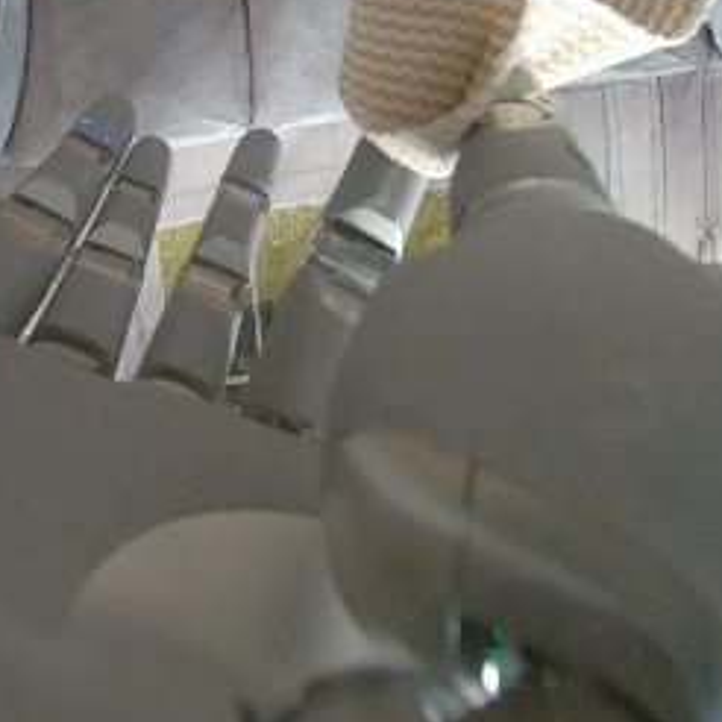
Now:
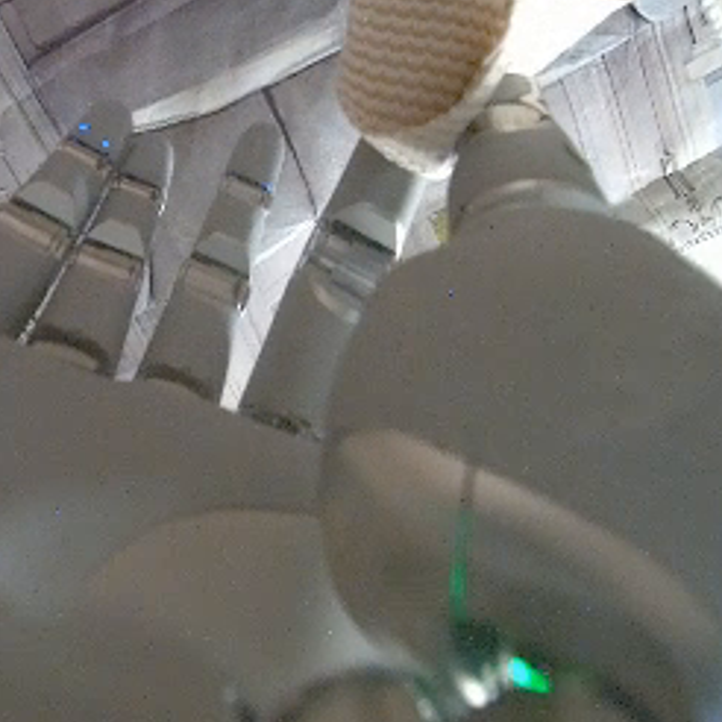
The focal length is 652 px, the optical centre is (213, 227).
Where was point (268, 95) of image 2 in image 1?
out of view
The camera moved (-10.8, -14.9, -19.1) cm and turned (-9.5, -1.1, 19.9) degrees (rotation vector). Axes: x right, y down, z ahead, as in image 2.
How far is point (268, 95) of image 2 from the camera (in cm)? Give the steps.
In image 1: out of view, so can't triangulate
Estimated depth ≈ 61.7 cm
